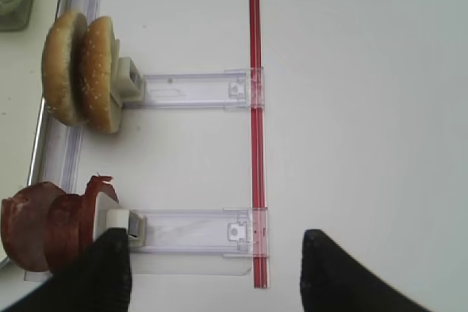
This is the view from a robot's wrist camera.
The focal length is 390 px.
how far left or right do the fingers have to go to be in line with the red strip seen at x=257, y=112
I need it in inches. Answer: I'd say 1.5 in to the right.
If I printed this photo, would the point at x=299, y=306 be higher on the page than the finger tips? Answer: No.
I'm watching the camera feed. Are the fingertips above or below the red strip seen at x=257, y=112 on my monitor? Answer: In the picture, the fingertips are below the red strip seen at x=257, y=112.
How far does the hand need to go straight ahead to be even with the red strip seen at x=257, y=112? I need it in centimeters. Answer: About 23.5 cm.
